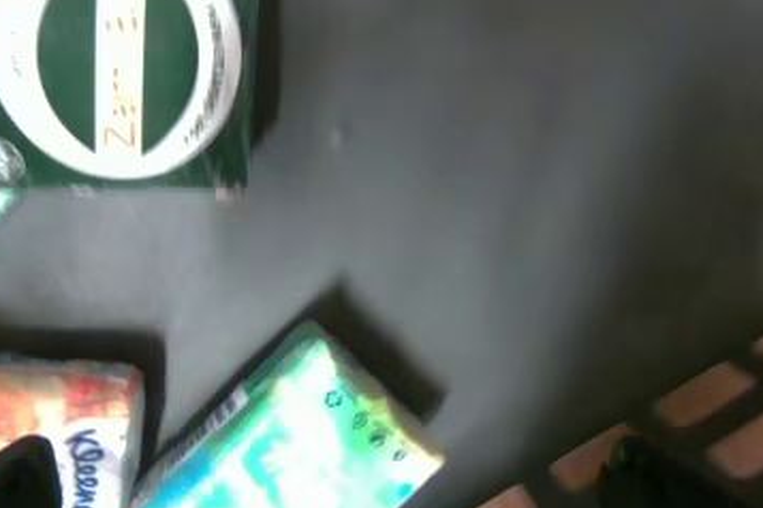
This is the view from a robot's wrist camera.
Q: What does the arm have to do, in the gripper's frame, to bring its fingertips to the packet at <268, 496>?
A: 0.014 metres left / 0.072 metres down / 0.064 metres forward
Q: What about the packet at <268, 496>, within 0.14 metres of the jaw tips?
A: yes
